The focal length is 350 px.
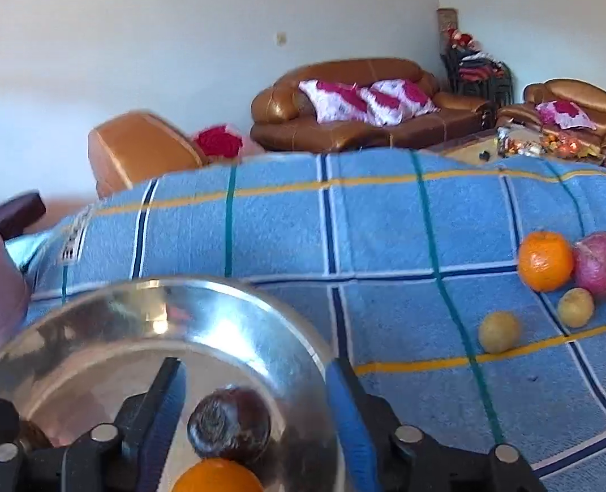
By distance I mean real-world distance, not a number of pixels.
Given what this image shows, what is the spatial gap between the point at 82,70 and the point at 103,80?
157 mm

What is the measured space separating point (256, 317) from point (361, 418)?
0.114 meters

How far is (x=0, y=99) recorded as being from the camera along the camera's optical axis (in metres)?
1.379

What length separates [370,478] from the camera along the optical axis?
0.065 meters

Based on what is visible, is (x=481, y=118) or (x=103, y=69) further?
(x=481, y=118)

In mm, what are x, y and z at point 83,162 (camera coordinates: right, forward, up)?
(-1393, 1885, 578)

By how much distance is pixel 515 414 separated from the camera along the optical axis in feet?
0.464

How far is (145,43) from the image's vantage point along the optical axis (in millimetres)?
1858

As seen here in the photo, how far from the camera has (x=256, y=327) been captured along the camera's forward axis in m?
0.185

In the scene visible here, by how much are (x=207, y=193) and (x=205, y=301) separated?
114 millimetres

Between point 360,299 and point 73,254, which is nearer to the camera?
point 360,299

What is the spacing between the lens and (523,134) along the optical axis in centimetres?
174.6

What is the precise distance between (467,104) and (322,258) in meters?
3.298

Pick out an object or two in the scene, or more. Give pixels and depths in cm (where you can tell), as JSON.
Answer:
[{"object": "purple fruit", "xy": [601, 263]}, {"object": "steel bowl", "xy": [295, 340], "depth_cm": 16.6}]

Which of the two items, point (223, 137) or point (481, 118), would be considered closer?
point (223, 137)

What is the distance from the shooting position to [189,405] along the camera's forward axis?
6.62 inches

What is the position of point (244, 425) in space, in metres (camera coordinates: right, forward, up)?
(-0.023, 0.129, -0.074)

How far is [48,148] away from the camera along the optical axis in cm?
170.3
